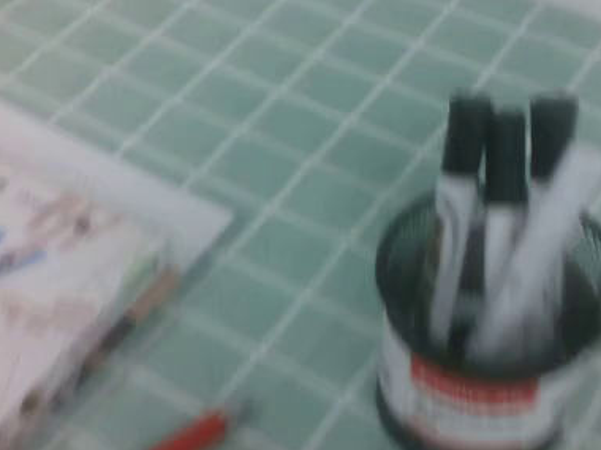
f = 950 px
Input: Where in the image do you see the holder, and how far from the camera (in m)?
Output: [491, 367], 0.35 metres
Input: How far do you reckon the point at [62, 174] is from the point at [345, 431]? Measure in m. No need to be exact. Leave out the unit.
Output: 0.22
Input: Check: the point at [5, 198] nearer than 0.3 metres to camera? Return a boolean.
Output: false
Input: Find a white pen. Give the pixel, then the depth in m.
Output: [551, 231], 0.35 metres
